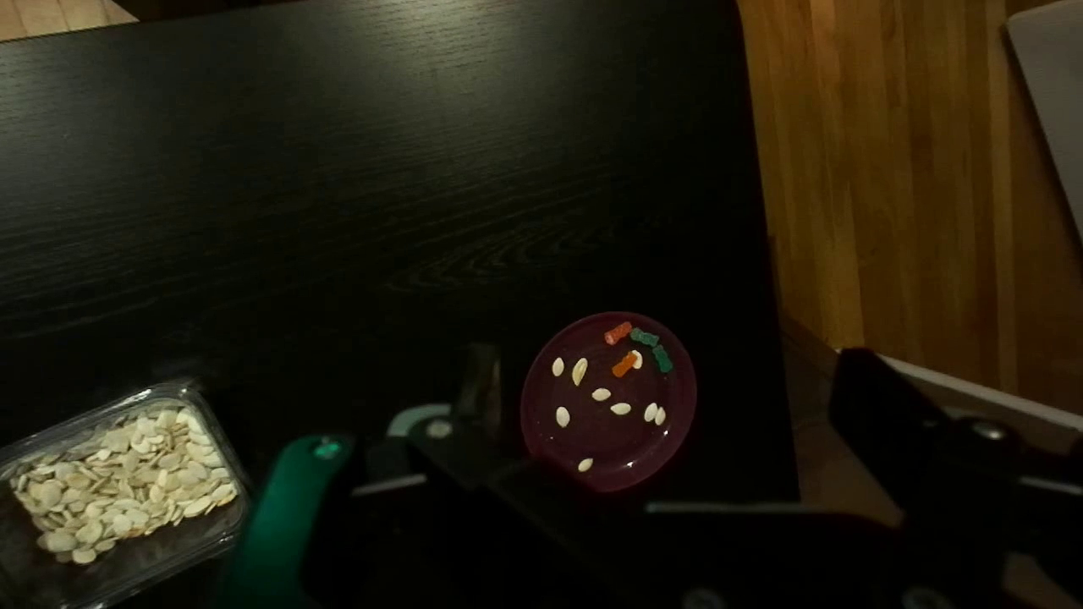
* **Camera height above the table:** 22.5 inches
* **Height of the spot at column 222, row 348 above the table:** 0.0 inches
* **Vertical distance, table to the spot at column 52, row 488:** 1.1 inches
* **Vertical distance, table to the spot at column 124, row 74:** 0.0 inches
